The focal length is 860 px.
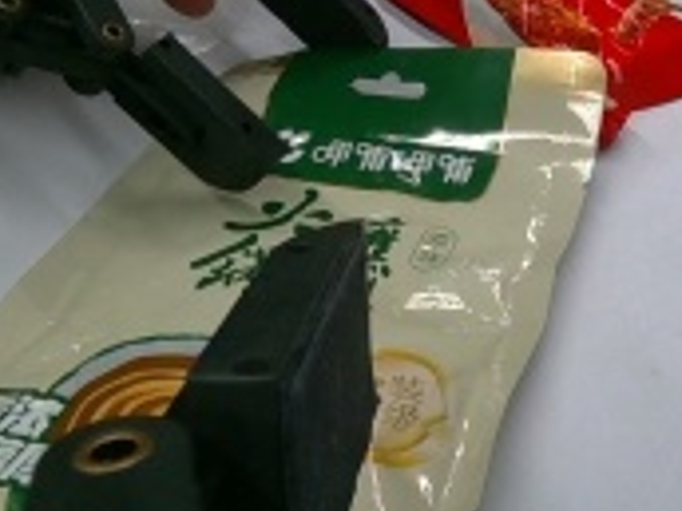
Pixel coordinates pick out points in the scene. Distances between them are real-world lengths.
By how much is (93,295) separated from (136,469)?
0.168 metres

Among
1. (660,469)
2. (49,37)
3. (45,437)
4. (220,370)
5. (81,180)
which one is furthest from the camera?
(81,180)

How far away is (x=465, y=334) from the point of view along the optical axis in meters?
0.204

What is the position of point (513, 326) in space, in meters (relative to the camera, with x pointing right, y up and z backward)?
(0.042, -0.017, -0.203)

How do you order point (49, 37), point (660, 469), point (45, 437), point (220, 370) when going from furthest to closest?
point (49, 37) → point (45, 437) → point (660, 469) → point (220, 370)

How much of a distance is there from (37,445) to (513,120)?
14.0cm

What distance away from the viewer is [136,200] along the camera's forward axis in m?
0.252

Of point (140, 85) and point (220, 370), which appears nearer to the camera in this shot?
point (220, 370)

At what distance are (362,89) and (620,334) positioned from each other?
0.109m

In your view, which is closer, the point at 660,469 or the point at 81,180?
the point at 660,469

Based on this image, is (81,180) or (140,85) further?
(81,180)

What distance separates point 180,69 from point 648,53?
13.5 centimetres

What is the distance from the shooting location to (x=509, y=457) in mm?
182

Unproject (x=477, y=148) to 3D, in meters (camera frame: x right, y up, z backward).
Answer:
(0.038, 0.030, -0.235)

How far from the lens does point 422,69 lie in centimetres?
25.3

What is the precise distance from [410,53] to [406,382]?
109 mm

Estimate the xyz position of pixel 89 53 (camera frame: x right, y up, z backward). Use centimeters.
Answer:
(-5.6, 4.7, -21.1)

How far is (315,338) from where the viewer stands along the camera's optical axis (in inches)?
3.20

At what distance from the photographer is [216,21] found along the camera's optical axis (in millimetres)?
310

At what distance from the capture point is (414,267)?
22.0cm

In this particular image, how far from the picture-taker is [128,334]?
0.712 feet

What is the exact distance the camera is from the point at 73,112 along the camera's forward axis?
28.7cm

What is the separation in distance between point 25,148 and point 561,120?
16.0cm
